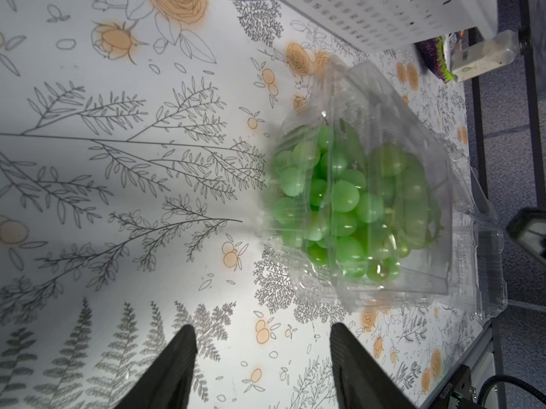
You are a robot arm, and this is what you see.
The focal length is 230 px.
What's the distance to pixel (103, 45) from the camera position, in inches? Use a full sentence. Pixel (103, 45) sits 4.5 inches from the camera.
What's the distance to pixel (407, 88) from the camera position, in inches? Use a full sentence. Pixel (407, 88) sits 13.7 inches from the camera.
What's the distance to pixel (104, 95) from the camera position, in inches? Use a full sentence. Pixel (104, 95) sits 4.4 inches from the camera.
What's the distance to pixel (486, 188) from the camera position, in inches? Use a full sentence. Pixel (486, 188) sits 22.3 inches from the camera.
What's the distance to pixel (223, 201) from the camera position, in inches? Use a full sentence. Pixel (223, 201) sits 6.0 inches from the camera.
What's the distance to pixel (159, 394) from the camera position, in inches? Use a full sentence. Pixel (159, 394) sits 2.5 inches from the camera.
